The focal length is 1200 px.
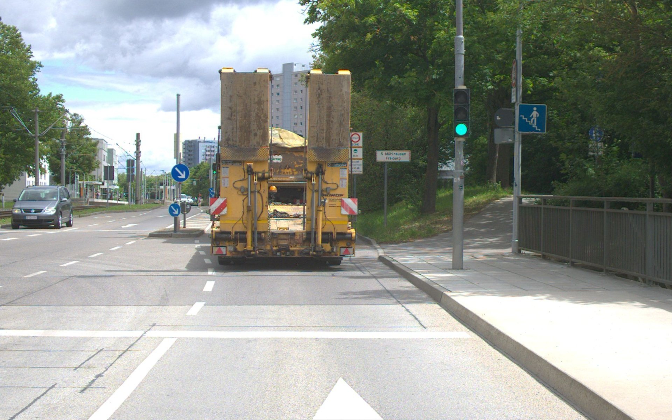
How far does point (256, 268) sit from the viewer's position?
21.9m

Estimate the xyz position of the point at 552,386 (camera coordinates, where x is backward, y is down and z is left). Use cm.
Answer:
(-939, 141, -171)

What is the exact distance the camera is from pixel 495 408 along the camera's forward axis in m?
8.54

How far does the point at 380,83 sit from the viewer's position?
1350 inches

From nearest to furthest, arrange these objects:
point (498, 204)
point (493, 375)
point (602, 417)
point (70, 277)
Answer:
point (602, 417), point (493, 375), point (70, 277), point (498, 204)

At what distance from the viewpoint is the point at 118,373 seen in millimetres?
9869

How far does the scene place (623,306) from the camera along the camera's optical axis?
14.1 m

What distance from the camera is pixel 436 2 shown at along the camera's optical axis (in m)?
33.3

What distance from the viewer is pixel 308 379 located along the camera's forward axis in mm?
9691

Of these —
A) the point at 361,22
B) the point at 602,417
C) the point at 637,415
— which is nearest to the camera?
the point at 637,415

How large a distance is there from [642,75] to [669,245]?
528 cm

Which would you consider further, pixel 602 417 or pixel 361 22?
pixel 361 22

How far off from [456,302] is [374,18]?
65.8 feet

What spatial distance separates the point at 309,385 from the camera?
941 cm

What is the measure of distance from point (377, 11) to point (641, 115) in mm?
14744

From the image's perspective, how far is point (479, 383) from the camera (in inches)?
376

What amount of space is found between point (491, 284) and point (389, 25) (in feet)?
57.7

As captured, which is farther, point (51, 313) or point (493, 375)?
point (51, 313)

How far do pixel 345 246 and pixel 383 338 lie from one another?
8318mm

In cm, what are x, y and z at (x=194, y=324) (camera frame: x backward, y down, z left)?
(-1339, 132, 155)

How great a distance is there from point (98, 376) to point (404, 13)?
24.2m

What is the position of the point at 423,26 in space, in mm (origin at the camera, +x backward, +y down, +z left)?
(-34262, -5087, -2564)

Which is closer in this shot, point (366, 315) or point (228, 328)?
point (228, 328)
